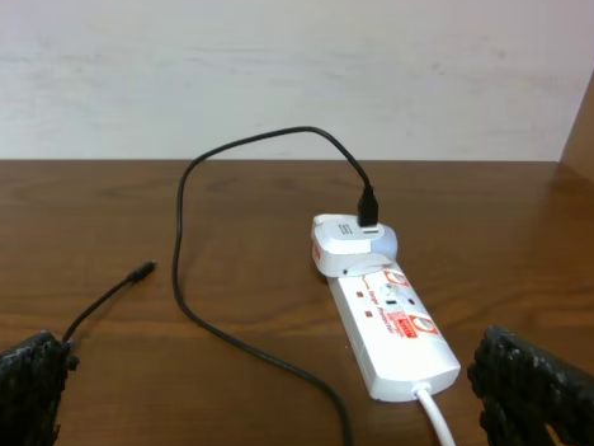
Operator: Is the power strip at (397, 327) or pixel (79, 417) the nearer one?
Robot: Pixel (79, 417).
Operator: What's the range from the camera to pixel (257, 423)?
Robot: 25.8 cm.
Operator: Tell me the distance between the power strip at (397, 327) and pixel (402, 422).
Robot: 6.4 cm.
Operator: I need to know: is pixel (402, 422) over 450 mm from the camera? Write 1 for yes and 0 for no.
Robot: 0
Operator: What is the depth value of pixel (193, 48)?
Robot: 51.5 cm.
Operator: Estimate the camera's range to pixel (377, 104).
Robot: 59.2 cm.
